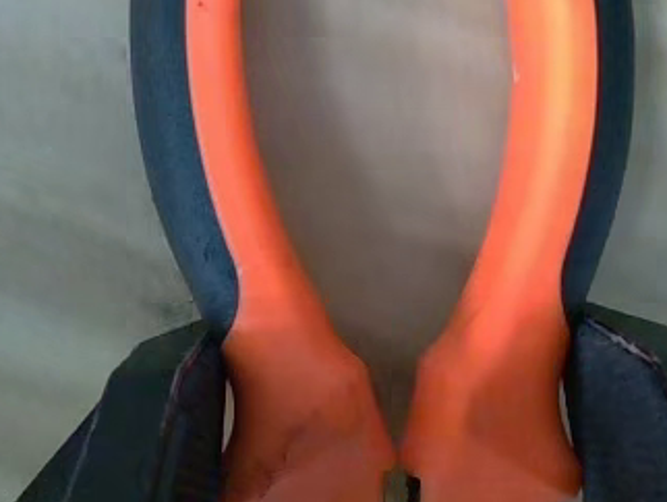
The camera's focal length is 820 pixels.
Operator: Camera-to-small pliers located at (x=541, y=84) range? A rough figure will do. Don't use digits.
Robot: Nine centimetres.
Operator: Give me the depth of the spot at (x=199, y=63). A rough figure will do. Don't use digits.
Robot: Nine centimetres.
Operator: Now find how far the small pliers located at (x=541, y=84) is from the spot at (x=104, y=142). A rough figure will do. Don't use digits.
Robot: Five centimetres.
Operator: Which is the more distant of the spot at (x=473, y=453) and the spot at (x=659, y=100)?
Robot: The spot at (x=659, y=100).
